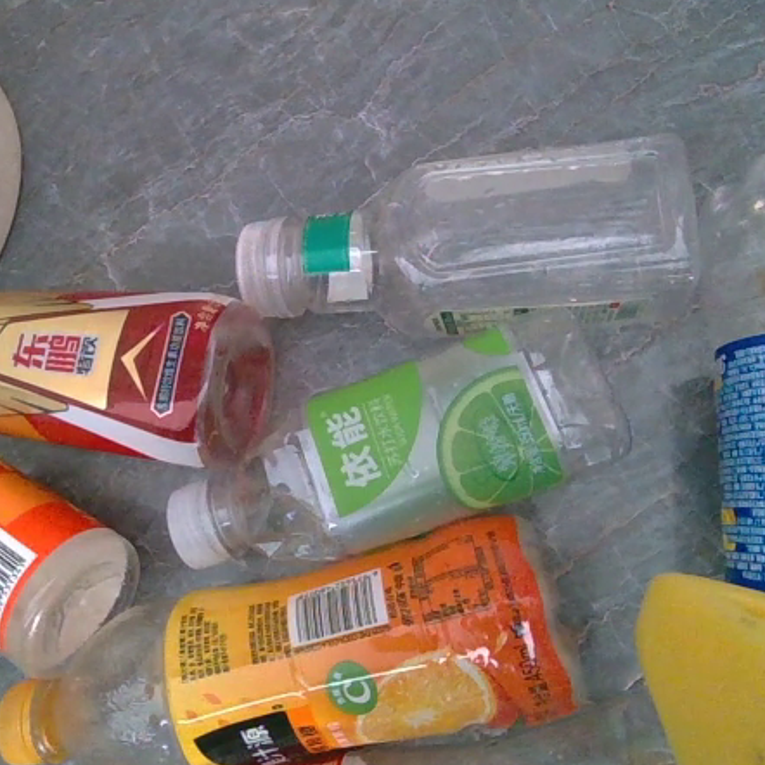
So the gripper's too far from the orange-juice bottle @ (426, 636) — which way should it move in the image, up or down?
Down
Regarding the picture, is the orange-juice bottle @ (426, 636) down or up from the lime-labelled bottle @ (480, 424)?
Down
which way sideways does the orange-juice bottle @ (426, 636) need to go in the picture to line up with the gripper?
Left
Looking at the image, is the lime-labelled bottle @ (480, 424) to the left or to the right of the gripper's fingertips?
Right
